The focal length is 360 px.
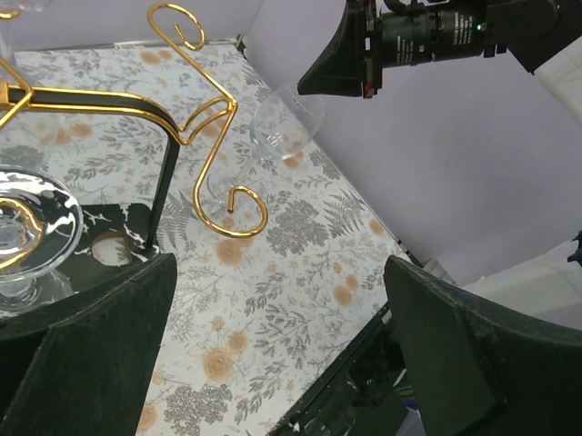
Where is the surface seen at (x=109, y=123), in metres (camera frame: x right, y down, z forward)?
(-0.290, -0.163, 0.589)

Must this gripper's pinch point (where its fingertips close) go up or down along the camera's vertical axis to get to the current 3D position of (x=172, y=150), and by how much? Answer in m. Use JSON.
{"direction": "up", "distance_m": 0.082}

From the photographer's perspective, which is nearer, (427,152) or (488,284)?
(488,284)

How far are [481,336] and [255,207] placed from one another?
58.1 cm

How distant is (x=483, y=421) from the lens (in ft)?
0.26

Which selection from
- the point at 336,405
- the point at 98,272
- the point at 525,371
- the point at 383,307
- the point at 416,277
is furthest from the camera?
the point at 383,307

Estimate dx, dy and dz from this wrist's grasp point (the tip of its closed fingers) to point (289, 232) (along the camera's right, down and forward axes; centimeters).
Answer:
(1.2, 0.3, 50.7)

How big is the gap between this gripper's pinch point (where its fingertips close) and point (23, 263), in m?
0.14

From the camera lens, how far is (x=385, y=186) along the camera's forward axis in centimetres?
80.7

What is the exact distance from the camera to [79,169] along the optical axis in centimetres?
52.1

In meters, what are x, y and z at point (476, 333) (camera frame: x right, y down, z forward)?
(0.043, 0.025, 0.080)

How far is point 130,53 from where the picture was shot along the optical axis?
0.70 metres

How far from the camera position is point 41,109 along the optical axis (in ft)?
0.77

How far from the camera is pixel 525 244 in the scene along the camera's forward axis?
26.91 inches

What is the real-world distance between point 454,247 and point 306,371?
0.46 metres

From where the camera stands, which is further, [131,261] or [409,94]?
[409,94]

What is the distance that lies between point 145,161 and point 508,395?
0.60 meters

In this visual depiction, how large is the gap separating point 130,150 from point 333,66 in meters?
0.36

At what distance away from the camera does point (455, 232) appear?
2.490ft

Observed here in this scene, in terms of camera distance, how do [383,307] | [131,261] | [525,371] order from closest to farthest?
1. [525,371]
2. [131,261]
3. [383,307]

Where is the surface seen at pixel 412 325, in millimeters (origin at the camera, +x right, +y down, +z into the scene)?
(43, 35, 119)

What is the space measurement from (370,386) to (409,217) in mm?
390

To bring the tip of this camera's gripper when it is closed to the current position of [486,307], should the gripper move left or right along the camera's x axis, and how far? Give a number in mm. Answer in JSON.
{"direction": "right", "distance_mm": 53}

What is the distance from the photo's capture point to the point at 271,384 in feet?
1.61

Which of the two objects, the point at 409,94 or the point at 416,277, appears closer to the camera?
the point at 416,277

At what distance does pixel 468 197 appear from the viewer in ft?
2.32

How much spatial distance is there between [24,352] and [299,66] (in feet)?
2.92
